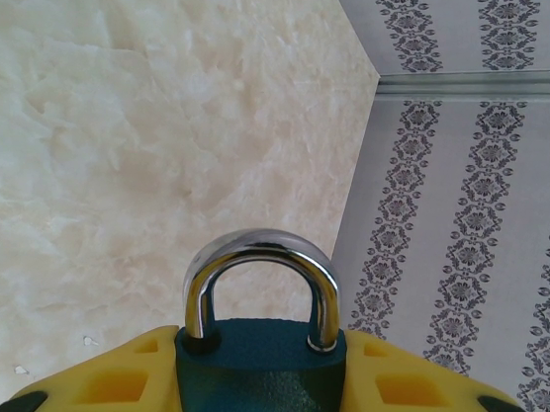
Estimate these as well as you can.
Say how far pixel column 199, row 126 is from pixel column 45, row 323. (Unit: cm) 21.3 centimetres
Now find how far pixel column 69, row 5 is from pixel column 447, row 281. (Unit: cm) 64.1 centimetres
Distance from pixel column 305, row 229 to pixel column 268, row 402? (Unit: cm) 51.7 centimetres
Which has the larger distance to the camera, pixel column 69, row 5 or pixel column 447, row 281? Pixel column 447, row 281
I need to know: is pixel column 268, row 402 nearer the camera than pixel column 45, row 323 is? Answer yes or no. Yes
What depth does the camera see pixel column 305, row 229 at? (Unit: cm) 59.1 centimetres
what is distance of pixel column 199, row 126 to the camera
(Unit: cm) 37.4 centimetres
